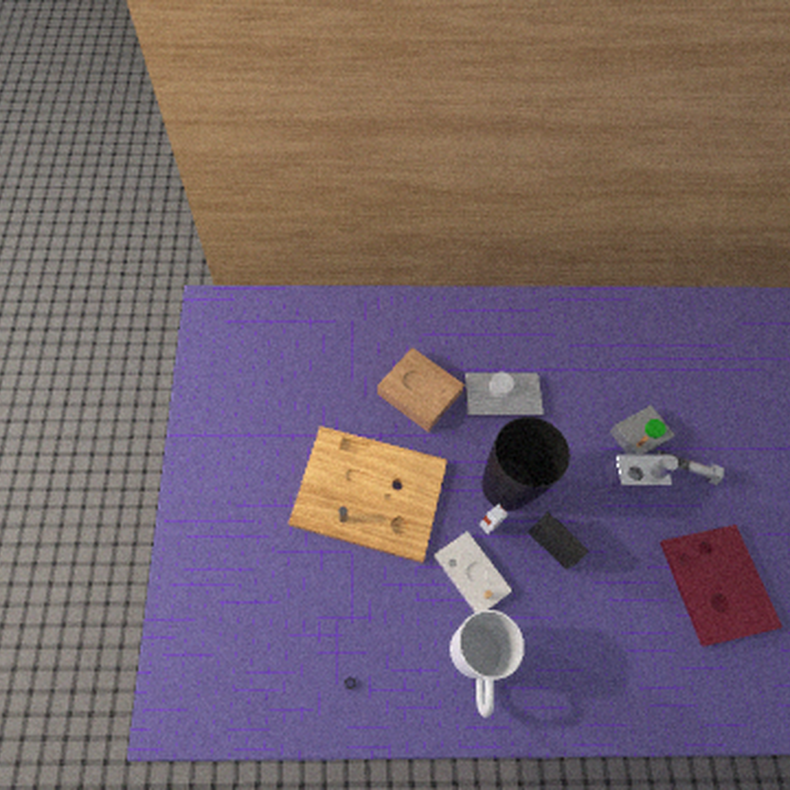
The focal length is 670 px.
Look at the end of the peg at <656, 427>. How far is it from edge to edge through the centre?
26 millimeters.
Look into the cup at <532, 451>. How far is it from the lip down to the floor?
132 millimeters.
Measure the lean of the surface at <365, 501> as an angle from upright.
90°.
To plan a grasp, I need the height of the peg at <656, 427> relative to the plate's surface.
8 millimeters.
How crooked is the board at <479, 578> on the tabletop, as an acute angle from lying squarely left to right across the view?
54°.
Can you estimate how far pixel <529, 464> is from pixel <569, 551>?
132 millimeters.
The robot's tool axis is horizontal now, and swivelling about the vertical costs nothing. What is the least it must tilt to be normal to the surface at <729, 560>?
90°.
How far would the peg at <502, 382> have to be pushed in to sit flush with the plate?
16 millimeters.
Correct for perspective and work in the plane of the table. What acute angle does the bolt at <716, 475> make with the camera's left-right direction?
19°.
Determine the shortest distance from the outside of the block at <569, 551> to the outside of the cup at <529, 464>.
21 millimeters.
